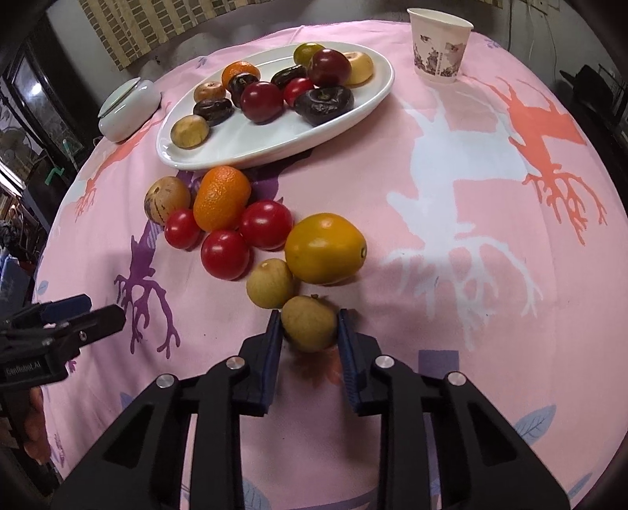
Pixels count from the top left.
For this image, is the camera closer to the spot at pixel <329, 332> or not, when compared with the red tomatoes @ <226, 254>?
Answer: Yes
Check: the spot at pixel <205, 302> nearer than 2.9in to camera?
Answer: No
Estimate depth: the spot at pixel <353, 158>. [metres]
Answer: 0.167m
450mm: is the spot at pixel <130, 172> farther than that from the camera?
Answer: No
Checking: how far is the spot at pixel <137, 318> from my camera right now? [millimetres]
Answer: 154mm
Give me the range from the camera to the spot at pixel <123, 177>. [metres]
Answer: 0.243m
